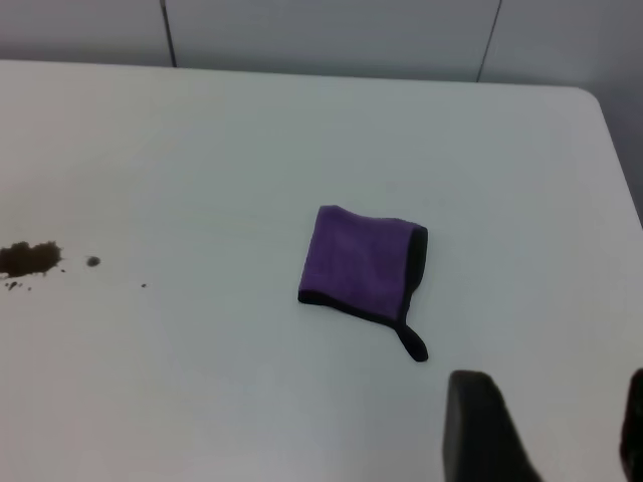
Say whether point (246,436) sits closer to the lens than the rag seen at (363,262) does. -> Yes
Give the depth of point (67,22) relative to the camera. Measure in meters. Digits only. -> 0.823
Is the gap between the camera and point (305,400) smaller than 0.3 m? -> No
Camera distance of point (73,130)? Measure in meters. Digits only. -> 0.725
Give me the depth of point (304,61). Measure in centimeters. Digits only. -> 84.0
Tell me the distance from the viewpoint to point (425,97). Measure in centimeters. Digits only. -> 77.7
